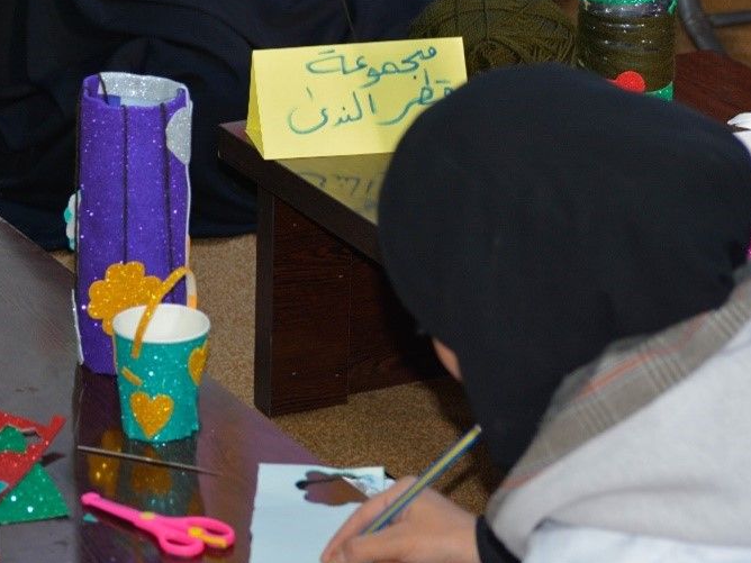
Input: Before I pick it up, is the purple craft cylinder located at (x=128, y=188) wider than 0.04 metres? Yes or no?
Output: Yes
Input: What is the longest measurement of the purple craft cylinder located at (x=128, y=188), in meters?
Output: About 0.20 metres
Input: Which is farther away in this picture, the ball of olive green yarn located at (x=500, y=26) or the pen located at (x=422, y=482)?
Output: The ball of olive green yarn
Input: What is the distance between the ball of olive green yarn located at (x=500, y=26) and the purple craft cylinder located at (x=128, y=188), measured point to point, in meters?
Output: About 0.71 metres
